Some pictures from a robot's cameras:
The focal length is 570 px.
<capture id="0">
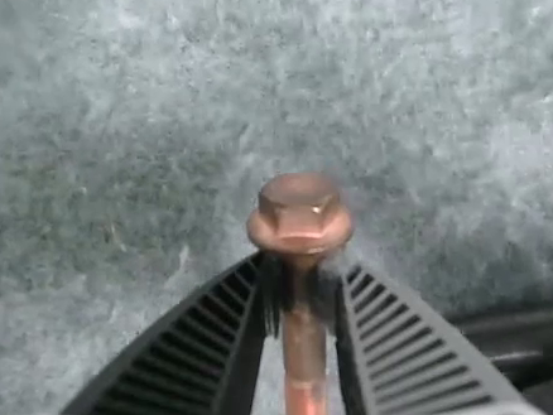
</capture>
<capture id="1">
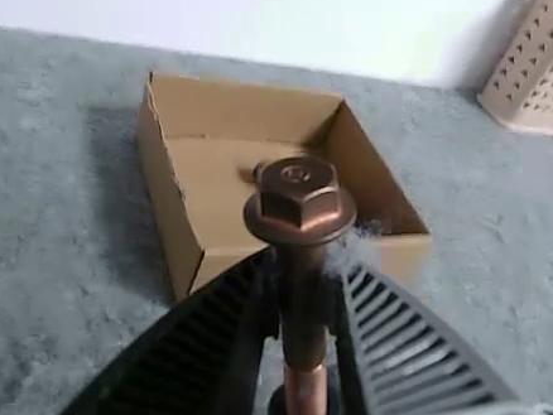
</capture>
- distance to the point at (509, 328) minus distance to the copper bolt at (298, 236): 0.287 m
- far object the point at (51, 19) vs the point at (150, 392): the point at (51, 19)
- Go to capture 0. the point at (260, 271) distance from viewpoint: 0.121 m
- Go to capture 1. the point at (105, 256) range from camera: 0.325 m
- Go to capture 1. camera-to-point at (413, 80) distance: 0.631 m
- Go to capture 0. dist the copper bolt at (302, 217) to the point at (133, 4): 0.133 m
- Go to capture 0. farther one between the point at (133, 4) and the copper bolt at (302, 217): the point at (133, 4)
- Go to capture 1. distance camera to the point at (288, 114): 0.435 m
